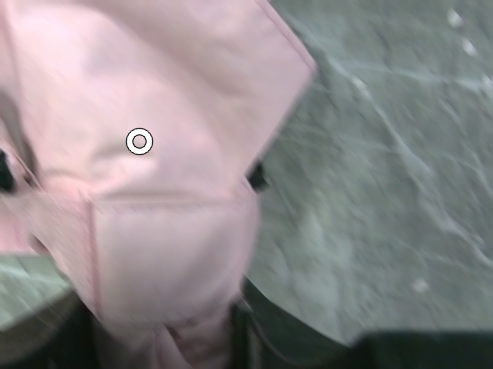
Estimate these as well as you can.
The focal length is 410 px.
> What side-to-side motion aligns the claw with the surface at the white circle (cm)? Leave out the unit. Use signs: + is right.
-0.4
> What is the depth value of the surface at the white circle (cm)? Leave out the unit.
8.4
